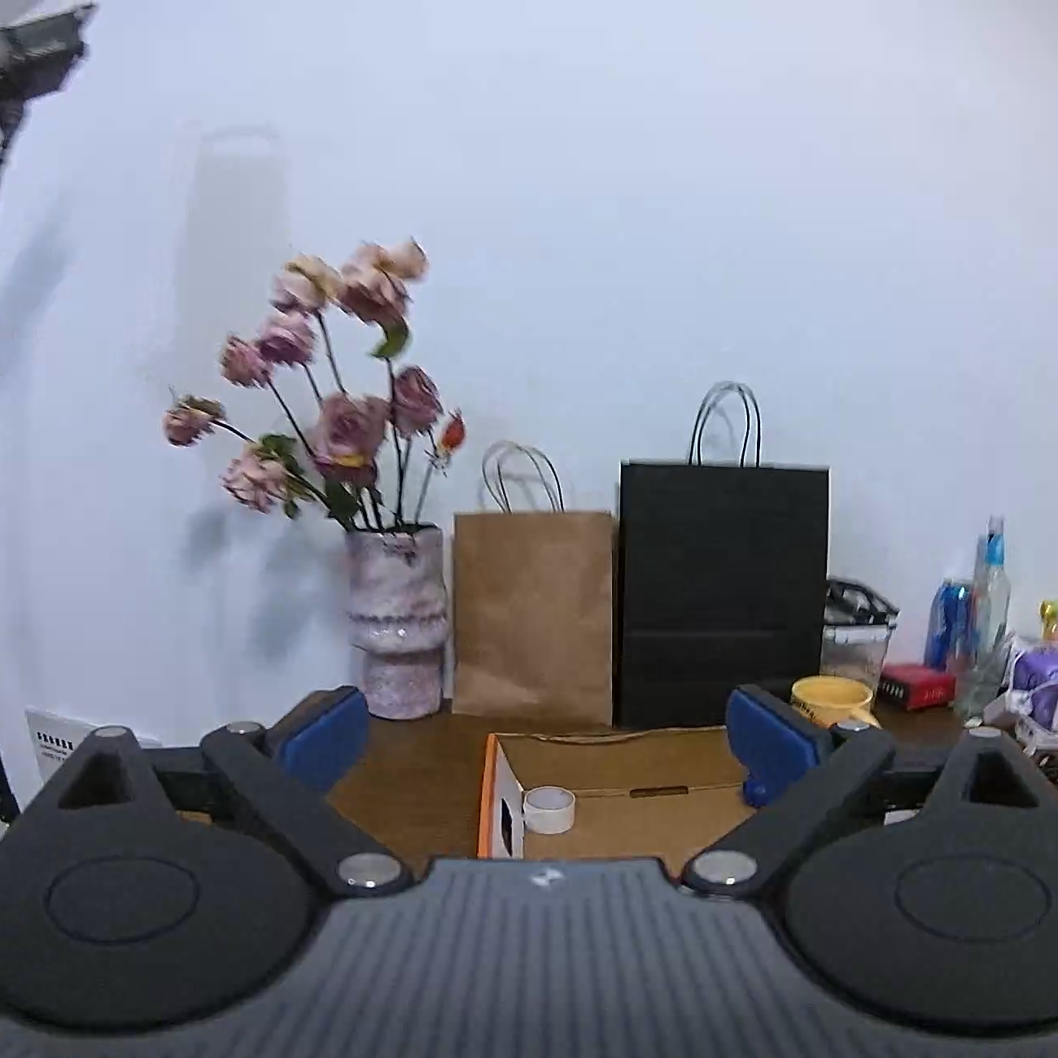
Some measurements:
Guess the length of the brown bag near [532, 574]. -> About 0.352 m.
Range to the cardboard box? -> About 0.563 m.
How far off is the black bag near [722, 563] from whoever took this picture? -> About 0.705 m.
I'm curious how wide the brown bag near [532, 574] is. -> About 0.207 m.
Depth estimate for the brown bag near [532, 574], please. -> About 0.768 m.
